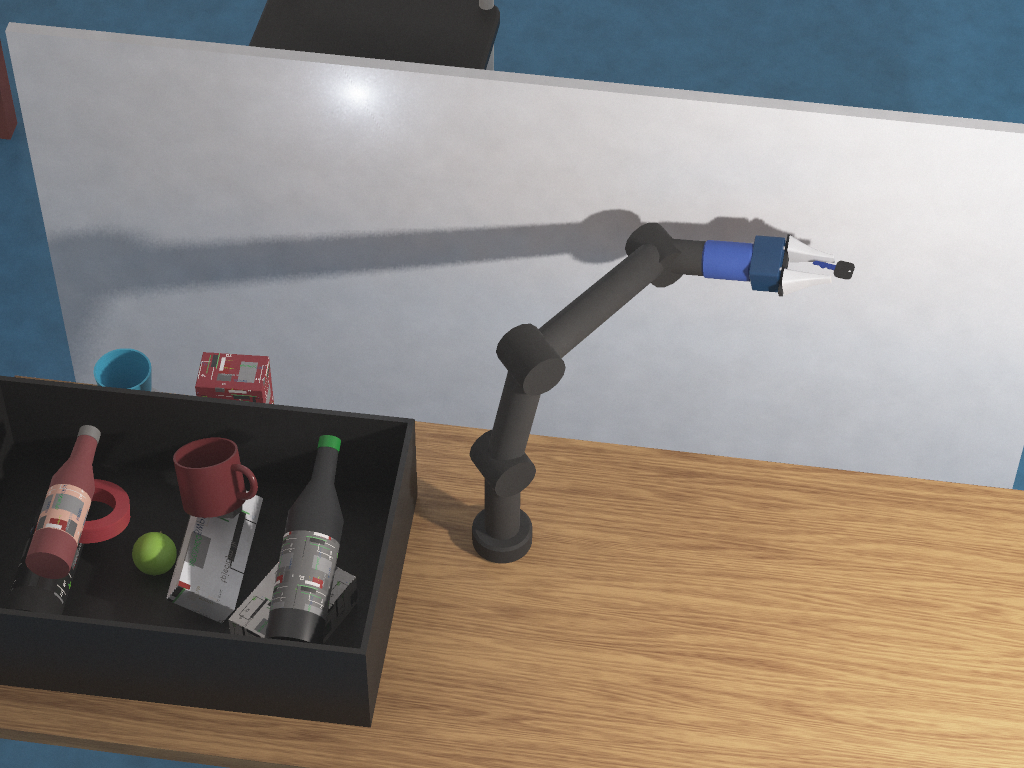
viewer distance to the key at 838,268 - 3.31 m.
viewer distance to the bottle at 308,554 - 3.11 m.
viewer distance to the mug at 212,477 - 3.19 m.
viewer distance to the spot at 309,344 - 3.76 m.
viewer distance to the spot at 200,429 - 3.33 m.
viewer distance to the spot at 294,677 - 3.07 m.
the spot at 73,756 depth estimate - 3.86 m.
